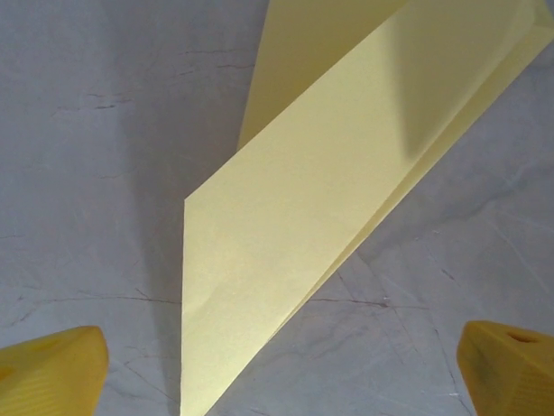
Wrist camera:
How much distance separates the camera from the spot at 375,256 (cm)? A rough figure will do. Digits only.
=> 12
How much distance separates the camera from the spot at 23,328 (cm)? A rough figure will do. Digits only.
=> 18
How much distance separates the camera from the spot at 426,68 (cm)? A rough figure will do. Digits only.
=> 10
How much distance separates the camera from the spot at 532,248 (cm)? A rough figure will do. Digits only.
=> 11
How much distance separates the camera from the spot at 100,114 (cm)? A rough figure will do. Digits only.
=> 14
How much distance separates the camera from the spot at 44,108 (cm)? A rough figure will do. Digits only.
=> 14
